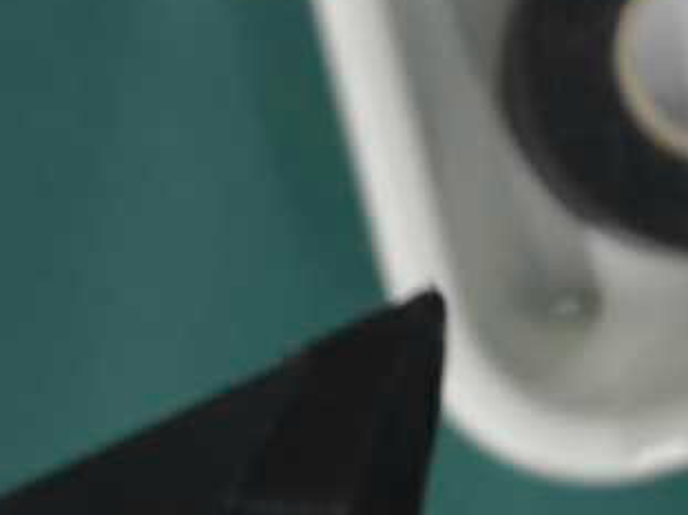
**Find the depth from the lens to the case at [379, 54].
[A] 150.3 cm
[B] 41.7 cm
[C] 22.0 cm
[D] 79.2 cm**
C

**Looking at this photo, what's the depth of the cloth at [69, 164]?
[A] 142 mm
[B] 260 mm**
B

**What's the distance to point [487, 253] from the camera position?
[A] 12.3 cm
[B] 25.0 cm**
B

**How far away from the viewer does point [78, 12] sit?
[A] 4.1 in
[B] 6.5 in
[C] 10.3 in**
C

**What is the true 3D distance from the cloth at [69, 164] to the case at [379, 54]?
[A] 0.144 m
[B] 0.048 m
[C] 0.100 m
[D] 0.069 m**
D

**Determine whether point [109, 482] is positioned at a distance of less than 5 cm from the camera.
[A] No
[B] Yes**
A

